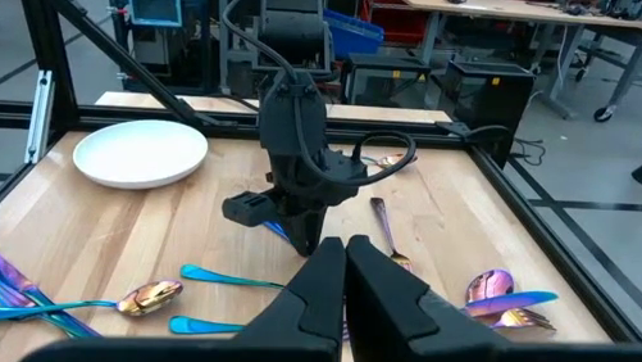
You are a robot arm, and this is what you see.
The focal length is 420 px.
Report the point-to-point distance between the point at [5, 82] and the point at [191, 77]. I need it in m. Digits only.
1.29
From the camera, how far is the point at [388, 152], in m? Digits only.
0.75
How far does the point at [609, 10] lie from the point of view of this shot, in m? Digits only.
3.37
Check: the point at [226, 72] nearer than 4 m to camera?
yes
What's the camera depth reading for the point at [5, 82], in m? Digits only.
2.80
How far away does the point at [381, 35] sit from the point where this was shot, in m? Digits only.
3.00
